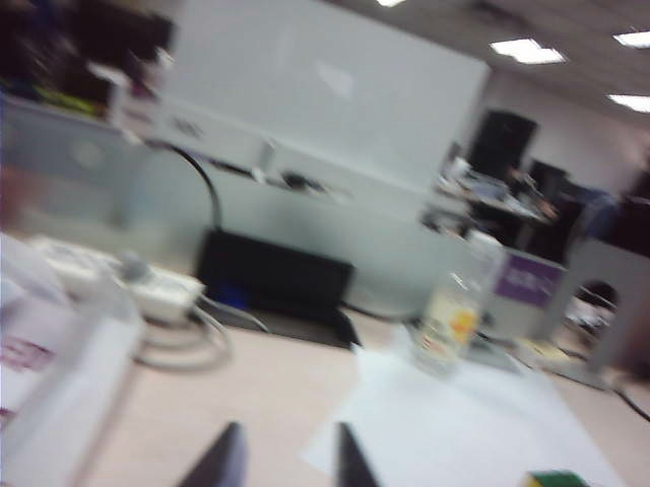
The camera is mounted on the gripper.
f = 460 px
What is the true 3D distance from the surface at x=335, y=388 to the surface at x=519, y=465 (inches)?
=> approx. 8.4 in
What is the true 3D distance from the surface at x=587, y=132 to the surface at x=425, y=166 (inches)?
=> approx. 232.6 in
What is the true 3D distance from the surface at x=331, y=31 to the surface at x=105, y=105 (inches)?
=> approx. 17.2 in
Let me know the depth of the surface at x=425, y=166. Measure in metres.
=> approx. 0.854 m
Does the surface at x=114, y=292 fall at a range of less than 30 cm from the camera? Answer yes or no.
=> no
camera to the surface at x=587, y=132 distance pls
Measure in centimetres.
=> approx. 578.7 cm
